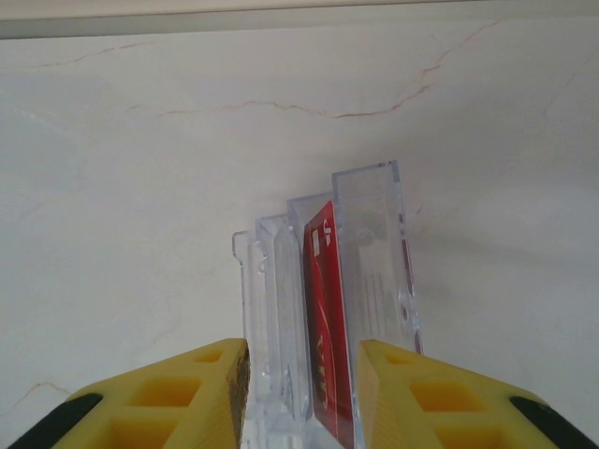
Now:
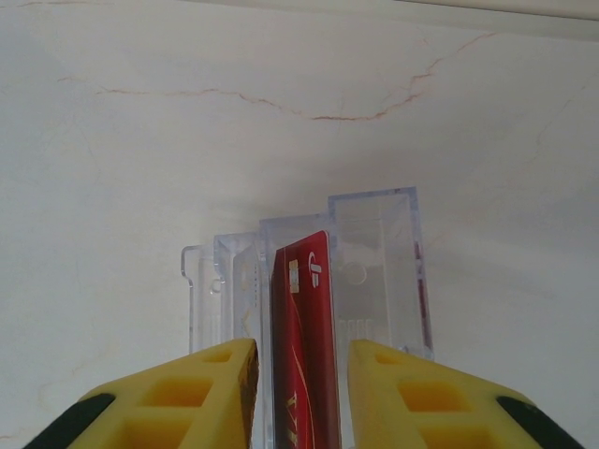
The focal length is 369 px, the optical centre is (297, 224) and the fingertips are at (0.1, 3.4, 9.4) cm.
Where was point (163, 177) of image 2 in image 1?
[215, 177]
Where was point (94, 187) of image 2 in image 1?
[162, 192]
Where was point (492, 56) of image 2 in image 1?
[497, 43]
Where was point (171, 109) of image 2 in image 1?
[219, 122]
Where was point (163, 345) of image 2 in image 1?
[223, 318]
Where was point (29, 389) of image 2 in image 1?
[122, 356]
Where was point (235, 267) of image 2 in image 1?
[275, 246]
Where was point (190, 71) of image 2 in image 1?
[232, 89]
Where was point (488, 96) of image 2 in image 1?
[494, 79]
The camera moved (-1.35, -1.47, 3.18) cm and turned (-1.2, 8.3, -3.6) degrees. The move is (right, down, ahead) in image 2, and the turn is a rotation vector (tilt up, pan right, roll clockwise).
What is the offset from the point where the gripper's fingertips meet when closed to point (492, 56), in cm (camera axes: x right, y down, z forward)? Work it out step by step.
In image 1: (497, 43)
Lens distortion: small
Without the rotation = (497, 43) rotated by (1.2, -8.3, 3.6) degrees = (444, 56)
Shift in x = 444 - 492 = -48 px
Pixels from centre = 444 - 297 = 147 px
Depth = (focal length * move right - pixels from centre * move ahead) / shift = (369 * (-1.35) - 147 * 3.18) / (-48) = (-498.15 - 467.46) / (-48) = -965.61 / (-48) = 20.1 cm
Right of the camera: about 10.8 cm
Down from the camera: about -9.3 cm
Offset = (right, down, depth) - fingertips = (10.8, -9.3, 20.1) - (0.1, 3.4, 9.4) = (10.7, -12.7, 10.7) cm
Between the fingers? no
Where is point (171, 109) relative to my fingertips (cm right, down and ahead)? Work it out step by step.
In image 1: (219, 122)
Lens distortion: small
Without the rotation = (219, 122) rotated by (1.2, -8.3, 3.6) degrees = (168, 103)
Shift in y = 103 - 109 = -6 px, too small to triangulate
Depth: about 22.3 cm
Right of the camera = (x - centre x) * depth / focal length = (171 - 297) * 22.3 / 369 = -7.6 cm
Down from the camera = (y - centre y) * depth / focal length = (109 - 224) * 22.3 / 369 = -6.9 cm
Offset = (right, down, depth) - fingertips = (-7.6, -6.9, 22.3) - (0.1, 3.4, 9.4) = (-7.7, -10.3, 12.9) cm
Between the fingers? no
